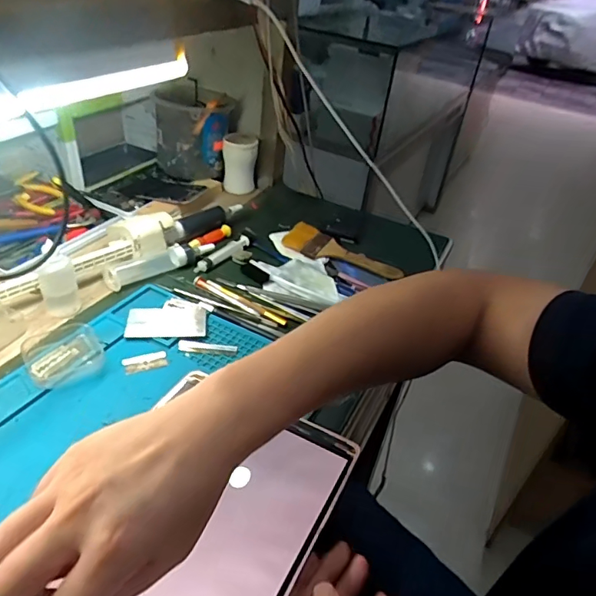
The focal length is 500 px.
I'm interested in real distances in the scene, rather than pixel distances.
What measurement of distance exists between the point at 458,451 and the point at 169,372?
869 millimetres

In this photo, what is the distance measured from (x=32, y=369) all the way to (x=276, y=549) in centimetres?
27.3

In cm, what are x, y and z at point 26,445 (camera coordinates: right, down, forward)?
(-21.2, 11.5, 38.8)

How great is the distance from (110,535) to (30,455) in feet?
0.623

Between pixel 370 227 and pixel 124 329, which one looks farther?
pixel 370 227

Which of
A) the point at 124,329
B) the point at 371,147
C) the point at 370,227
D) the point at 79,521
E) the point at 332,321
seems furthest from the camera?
the point at 371,147

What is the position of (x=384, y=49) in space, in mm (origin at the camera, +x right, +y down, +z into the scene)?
(205, -589, 1175)

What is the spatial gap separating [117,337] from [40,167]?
34.8 cm

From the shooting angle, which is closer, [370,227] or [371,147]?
[370,227]

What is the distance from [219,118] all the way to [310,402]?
550mm

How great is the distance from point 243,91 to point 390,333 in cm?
62.3

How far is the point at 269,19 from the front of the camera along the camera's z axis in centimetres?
54.9

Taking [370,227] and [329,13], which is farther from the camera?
[329,13]

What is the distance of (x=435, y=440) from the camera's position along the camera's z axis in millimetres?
1129

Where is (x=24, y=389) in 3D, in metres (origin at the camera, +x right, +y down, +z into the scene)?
(-0.234, 0.078, 0.425)

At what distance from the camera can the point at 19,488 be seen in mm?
358

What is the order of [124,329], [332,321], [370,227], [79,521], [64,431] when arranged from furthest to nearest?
[370,227] > [124,329] > [64,431] > [332,321] > [79,521]

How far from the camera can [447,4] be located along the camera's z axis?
6.501ft

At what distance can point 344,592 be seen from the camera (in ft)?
1.121

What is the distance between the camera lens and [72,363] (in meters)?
0.457

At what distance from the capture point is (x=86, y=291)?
1.860 feet

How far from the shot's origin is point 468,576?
1145mm

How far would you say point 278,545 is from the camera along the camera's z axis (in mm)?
343
